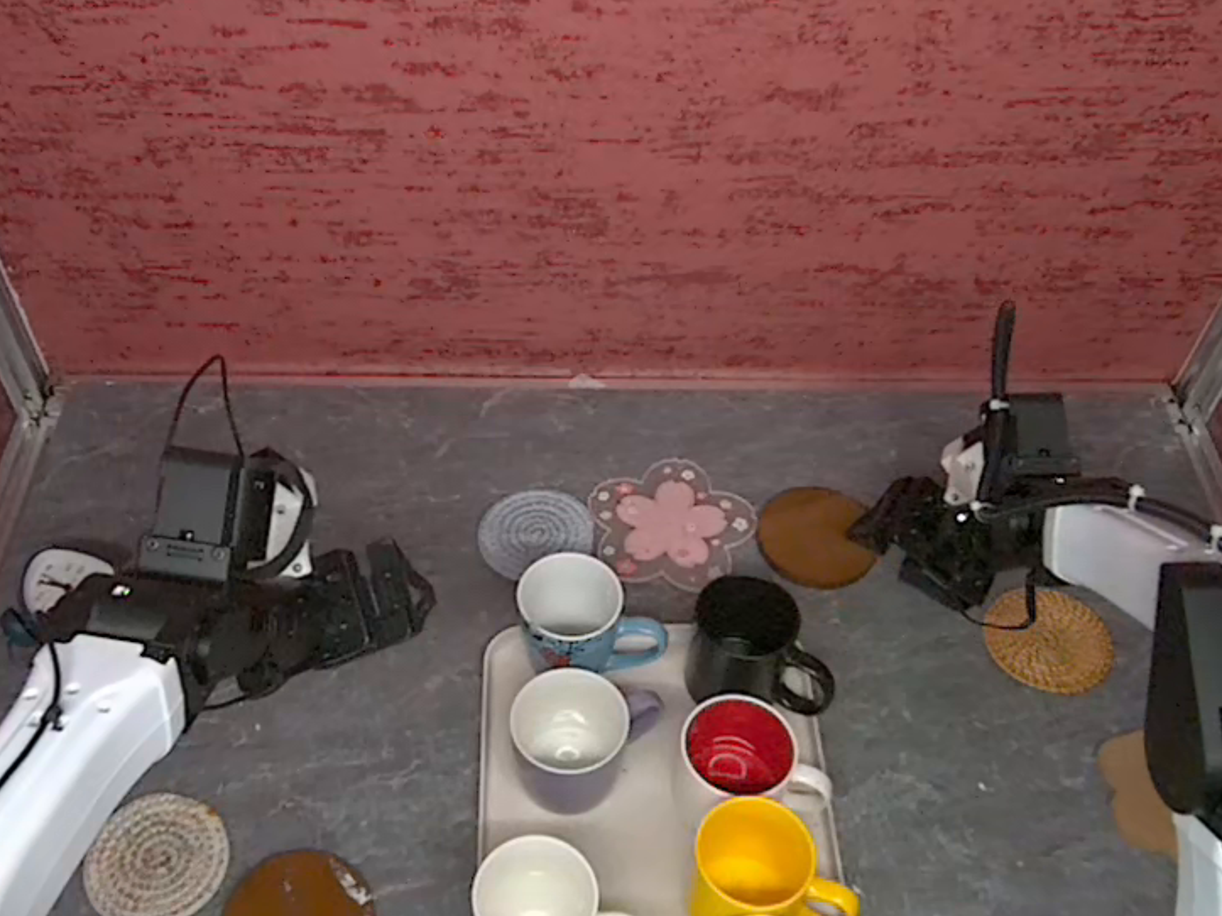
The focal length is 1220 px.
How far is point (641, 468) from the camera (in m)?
1.171
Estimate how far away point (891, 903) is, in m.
0.906
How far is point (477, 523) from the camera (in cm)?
112.3
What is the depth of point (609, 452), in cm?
118.9
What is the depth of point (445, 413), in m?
1.227
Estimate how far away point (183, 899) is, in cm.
89.9
